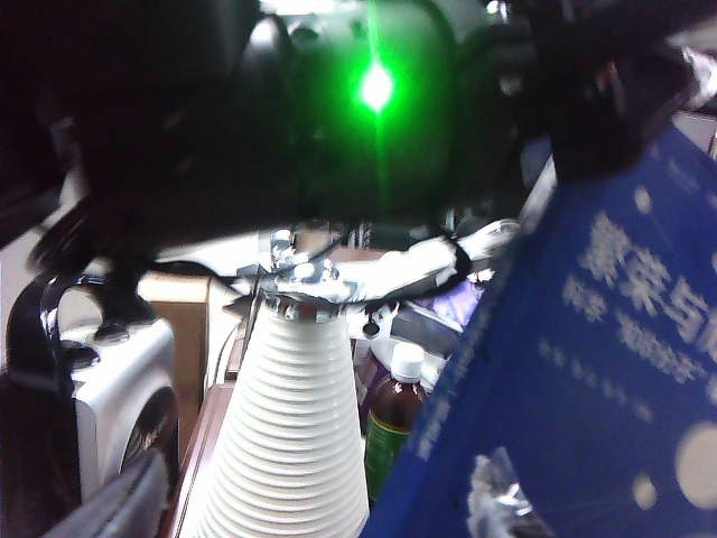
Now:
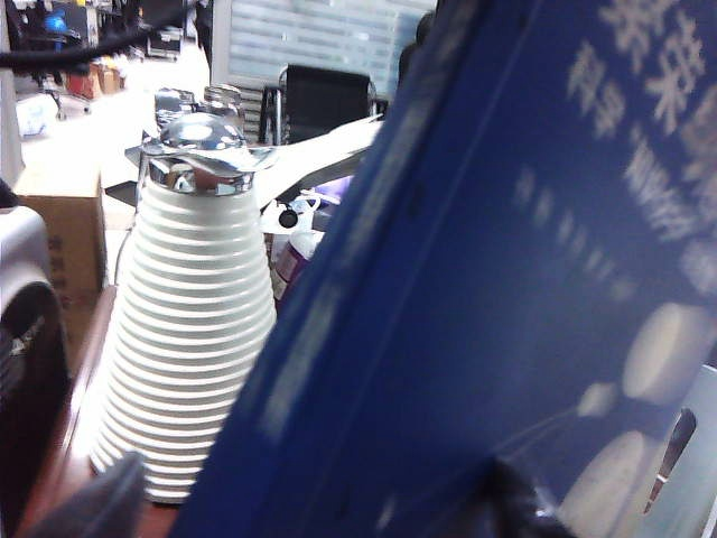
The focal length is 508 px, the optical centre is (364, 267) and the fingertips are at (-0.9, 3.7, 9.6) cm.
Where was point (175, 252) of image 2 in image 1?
[281, 369]
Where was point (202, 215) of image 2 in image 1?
[303, 339]
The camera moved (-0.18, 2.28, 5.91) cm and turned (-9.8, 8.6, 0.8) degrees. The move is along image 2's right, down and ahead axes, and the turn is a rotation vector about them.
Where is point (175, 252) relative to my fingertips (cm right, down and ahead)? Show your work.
Match in image 1: (281, 369)
Lens distortion: small
With the camera's turn undone = (281, 369) rotated by (9.8, -8.6, -0.8) degrees = (203, 284)
Shift in y = 284 - 252 = 32 px
Pixels from centre = 284 - 267 = 17 px
Depth = (focal length * move down - pixels from centre * move ahead) / shift = (508 * 2.28 - 17 * 5.91) / 32 = (1158.24 - 100.47) / 32 = 1057.77 / 32 = 33.1 cm
Right of the camera = (x - centre x) * depth / focal length = (175 - 364) * 33.1 / 508 = -12.3 cm
Down from the camera = (y - centre y) * depth / focal length = (252 - 267) * 33.1 / 508 = -1.0 cm
From the fingertips = (right, down, depth) - fingertips = (-12.3, -1.0, 33.1) - (-0.9, 3.7, 9.6) = (-11.4, -4.7, 23.5) cm
If I closed now, would that point be between the fingertips? no
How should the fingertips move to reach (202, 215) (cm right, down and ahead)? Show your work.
Match in image 1: (303, 339)
Lens distortion: small
With the camera's turn undone = (303, 339) rotated by (9.8, -8.6, -0.8) degrees = (225, 254)
Shift in y = 254 - 215 = 39 px
Pixels from centre = 254 - 267 = -13 px
Depth = (focal length * move down - pixels from centre * move ahead) / shift = (508 * 2.28 - (-13) * 5.91) / 39 = (1158.24 - (-76.83)) / 39 = 1235.07 / 39 = 31.7 cm
Right of the camera = (x - centre x) * depth / focal length = (202 - 364) * 31.7 / 508 = -10.1 cm
Down from the camera = (y - centre y) * depth / focal length = (215 - 267) * 31.7 / 508 = -3.2 cm
From the fingertips = (right, down, depth) - fingertips = (-10.1, -3.2, 31.7) - (-0.9, 3.7, 9.6) = (-9.2, -6.9, 22.1) cm
If I closed now, would that point be between the fingertips? no
